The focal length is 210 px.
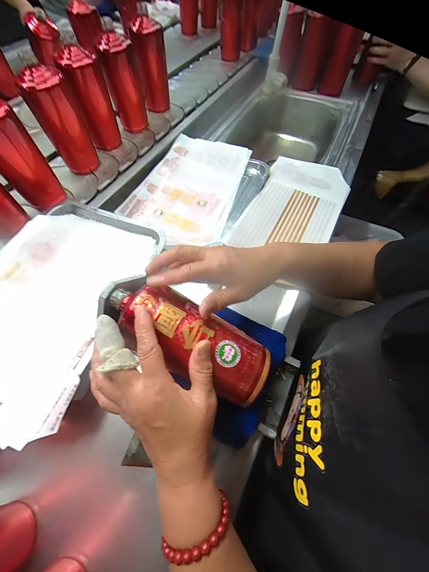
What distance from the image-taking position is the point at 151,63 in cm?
58.1

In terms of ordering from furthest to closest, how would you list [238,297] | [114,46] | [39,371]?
1. [114,46]
2. [39,371]
3. [238,297]

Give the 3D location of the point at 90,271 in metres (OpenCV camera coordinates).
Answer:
(-0.227, -0.027, 0.386)

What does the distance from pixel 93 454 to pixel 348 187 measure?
0.78 meters

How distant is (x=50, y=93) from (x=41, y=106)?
0.03m

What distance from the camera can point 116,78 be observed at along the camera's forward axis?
517mm

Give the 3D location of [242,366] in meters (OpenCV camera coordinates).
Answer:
(0.030, 0.085, 0.221)

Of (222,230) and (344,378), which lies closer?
(344,378)

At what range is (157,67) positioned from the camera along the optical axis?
1.926 ft

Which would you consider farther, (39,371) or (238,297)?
(39,371)

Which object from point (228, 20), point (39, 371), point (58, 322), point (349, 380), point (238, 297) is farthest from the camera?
point (228, 20)

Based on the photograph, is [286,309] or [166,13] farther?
[166,13]

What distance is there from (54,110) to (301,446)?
686 millimetres

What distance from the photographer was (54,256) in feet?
1.26

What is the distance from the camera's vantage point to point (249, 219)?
44.8 centimetres

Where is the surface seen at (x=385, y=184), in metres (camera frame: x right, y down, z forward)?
(0.832, -0.493, 1.023)

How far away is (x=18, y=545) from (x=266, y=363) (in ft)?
1.11

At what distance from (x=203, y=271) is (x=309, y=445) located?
0.645 feet

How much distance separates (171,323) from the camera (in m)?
0.22

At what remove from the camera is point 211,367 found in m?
0.20

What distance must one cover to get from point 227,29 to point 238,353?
1.26 metres

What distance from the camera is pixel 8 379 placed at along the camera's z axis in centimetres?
28.6

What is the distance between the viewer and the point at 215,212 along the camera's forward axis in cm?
47.4
